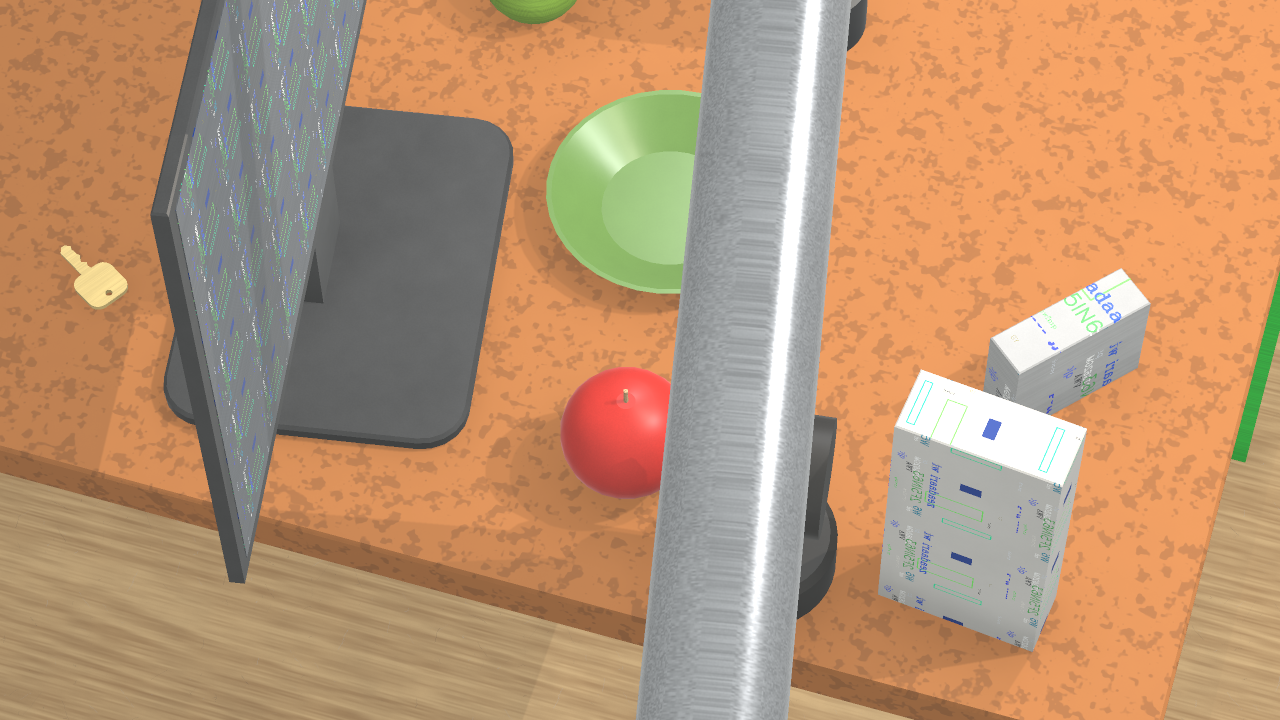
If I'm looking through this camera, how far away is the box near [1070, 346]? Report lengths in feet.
The camera is 6.4 ft from the box near [1070, 346].

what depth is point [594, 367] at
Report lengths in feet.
Close to 6.6 ft.

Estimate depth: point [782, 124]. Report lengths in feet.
4.0 ft, roughly.

